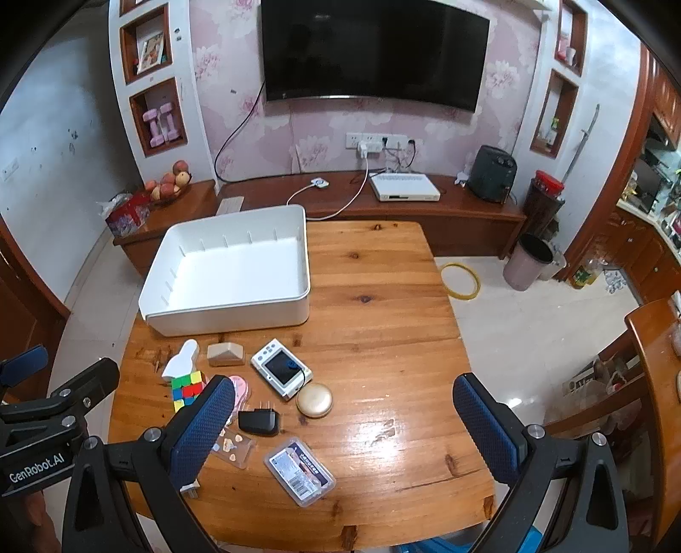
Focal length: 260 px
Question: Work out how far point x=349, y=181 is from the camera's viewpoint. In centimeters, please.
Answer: 130.4

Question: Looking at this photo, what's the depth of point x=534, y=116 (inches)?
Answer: 37.3

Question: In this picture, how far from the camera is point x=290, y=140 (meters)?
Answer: 1.173

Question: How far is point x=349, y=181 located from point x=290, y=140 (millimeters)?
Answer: 392

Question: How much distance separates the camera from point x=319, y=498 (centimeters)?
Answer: 28.1

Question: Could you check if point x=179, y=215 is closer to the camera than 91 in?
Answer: Yep.

